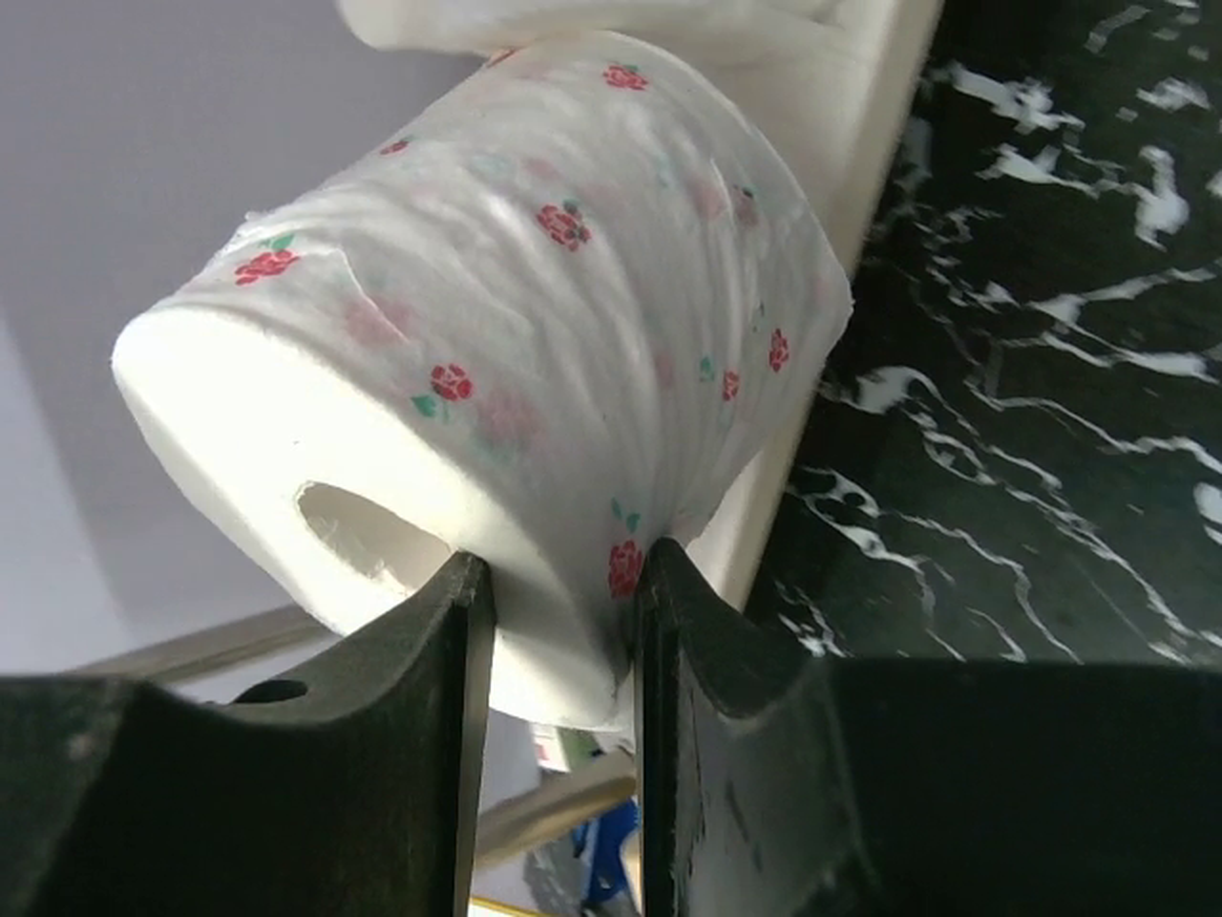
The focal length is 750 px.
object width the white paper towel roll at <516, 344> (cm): 9.2
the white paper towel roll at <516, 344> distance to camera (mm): 112
